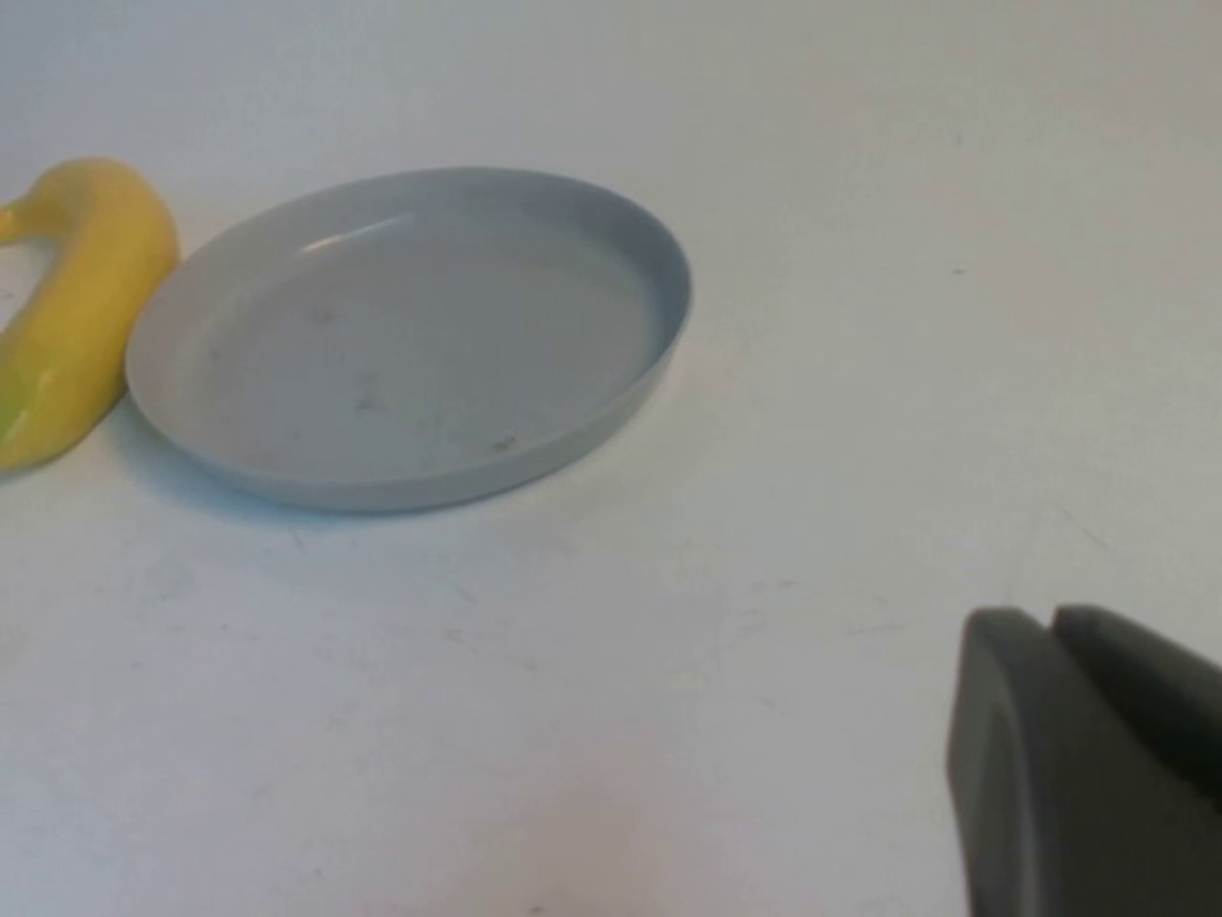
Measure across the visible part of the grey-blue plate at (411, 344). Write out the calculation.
Actual size ≈ 19.0 cm
Edge pixels: (128, 382), (689, 302)
Apparent size = sqrt((689 - 128)^2 + (382 - 302)^2) = 567 px
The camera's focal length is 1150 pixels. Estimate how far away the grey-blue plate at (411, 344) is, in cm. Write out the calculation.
Distance from the camera = focal length * actual size / apparent size = 1150 * 19.0 / 567 = 38.5 cm
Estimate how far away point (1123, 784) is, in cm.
8.3
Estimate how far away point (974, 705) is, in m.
0.105
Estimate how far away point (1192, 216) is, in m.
0.436
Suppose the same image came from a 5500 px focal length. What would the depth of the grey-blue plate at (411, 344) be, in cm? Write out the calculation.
Distance from the camera = focal length * actual size / apparent size = 5500 * 19.0 / 567 = 184.3 cm
